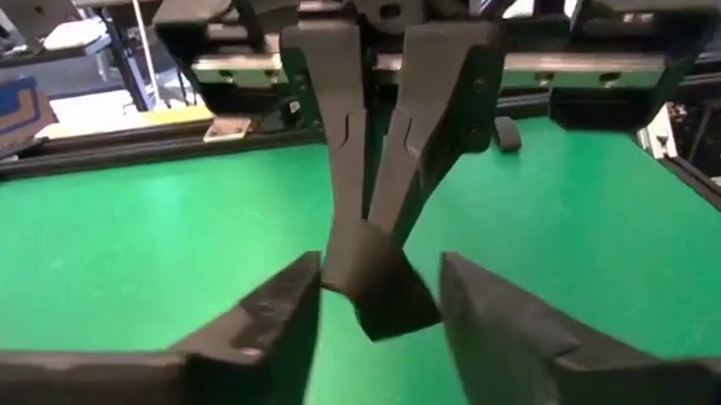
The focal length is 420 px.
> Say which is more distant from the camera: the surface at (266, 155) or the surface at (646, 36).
the surface at (266, 155)
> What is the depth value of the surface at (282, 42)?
5.2 inches
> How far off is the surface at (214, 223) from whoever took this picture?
14.7 inches
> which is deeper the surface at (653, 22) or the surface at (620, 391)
the surface at (653, 22)
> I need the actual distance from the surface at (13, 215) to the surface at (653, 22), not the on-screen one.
21.5 inches
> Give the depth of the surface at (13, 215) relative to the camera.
16.7 inches
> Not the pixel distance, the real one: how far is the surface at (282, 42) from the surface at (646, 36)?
4.4 inches
